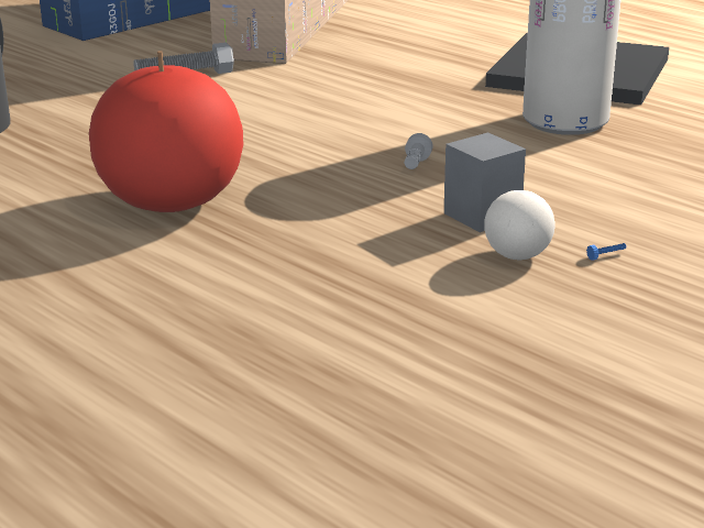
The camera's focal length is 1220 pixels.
How far off is the ball near 519,224 from the bolt near 596,252?
Options: 4 centimetres | 12 centimetres | 6 centimetres | 9 centimetres
Answer:
4 centimetres
which is nearer, the spot at pixel 504,61 or the bolt near 596,252
Options: the spot at pixel 504,61 | the bolt near 596,252
Answer:
the bolt near 596,252
What is the true 3D distance from the spot at pixel 140,88 to the spot at pixel 246,265?
Options: 6 centimetres | 3 centimetres | 11 centimetres
Answer:
11 centimetres
Work out how far the ball near 519,224 is from the camera's viewpoint.
Options: 57 centimetres | 26 centimetres | 268 centimetres | 123 centimetres
Answer:
57 centimetres
From the camera, how far is the spot at pixel 648,473?
Options: 44 centimetres | 22 centimetres
Answer:
44 centimetres
Please report the distance between the lens and the spot at pixel 536,56.
Options: 125 centimetres | 73 centimetres
Answer:
73 centimetres
How far off is the spot at pixel 8,37 from the spot at pixel 648,473?
Options: 144 centimetres | 67 centimetres
Answer:
67 centimetres
